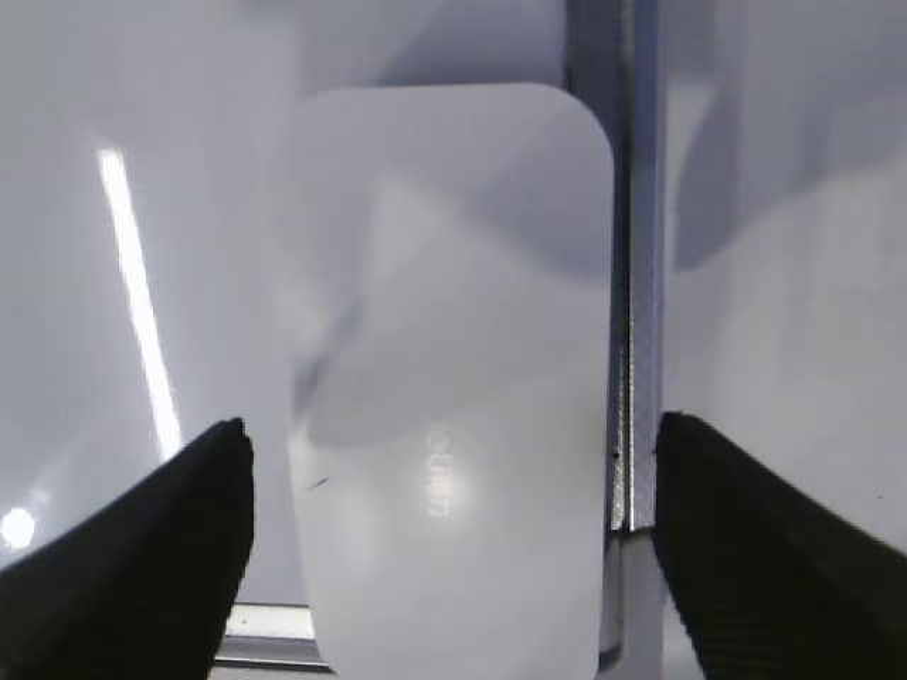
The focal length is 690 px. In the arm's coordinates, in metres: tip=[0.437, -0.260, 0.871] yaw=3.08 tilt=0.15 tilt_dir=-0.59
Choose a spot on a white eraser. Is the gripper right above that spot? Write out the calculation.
White eraser: at (454, 384)
Spot straight below the gripper: (468, 368)
Offset right in the picture ≈ -0.003 m
Offset up in the picture ≈ -0.004 m
Picture right, in the arm's axes = (cos(yaw), sin(yaw)) = (cos(3.08), sin(3.08)) = (-0.998, 0.062)
Picture up, in the arm's axes = (-sin(yaw), cos(yaw)) = (-0.062, -0.998)
Move = offset right · picture right + offset up · picture up = -0.003 · (-0.998, 0.062) + (-0.004) · (-0.062, -0.998) = (0.003, 0.004) m
Goal = tip + move = (0.437, -0.260) + (0.003, 0.004) = (0.440, -0.256) m
Length of the move = √(0.003² + 0.004²) = 0.005 m
Lined up (within 0.02 m)? 0.005 < 0.02, so yes
